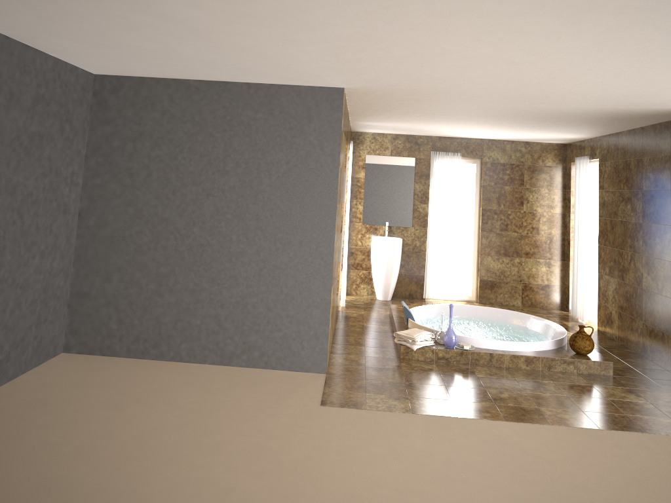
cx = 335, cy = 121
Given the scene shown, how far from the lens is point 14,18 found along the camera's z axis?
11.4 feet

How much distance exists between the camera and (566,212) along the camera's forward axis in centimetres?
861

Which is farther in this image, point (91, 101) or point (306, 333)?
point (91, 101)

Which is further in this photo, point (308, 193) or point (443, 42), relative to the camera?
point (308, 193)

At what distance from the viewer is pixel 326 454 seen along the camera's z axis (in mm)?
3400

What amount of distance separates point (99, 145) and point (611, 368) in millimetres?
5219

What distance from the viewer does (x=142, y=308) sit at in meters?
5.00

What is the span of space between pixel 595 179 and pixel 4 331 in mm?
7587

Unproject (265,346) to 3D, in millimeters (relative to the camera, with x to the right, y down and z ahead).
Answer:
(-605, 1956, 4910)

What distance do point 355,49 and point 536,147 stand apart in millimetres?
5936

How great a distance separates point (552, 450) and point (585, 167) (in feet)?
16.2

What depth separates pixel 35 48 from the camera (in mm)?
4311

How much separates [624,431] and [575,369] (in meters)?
1.34

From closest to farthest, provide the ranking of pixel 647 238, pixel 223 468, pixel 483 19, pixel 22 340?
pixel 483 19 < pixel 223 468 < pixel 22 340 < pixel 647 238

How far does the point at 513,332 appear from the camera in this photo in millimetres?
6485

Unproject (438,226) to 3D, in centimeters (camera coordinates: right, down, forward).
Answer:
(158, 162, 866)

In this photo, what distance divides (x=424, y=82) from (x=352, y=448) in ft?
8.84

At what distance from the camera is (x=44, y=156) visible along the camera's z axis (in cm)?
453

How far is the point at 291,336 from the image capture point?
4.91m

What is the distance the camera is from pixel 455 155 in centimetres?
880

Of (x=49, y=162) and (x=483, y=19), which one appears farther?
(x=49, y=162)

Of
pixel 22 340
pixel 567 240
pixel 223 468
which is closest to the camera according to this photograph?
pixel 223 468

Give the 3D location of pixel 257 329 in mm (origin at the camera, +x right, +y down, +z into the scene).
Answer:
(-676, 1809, 4928)
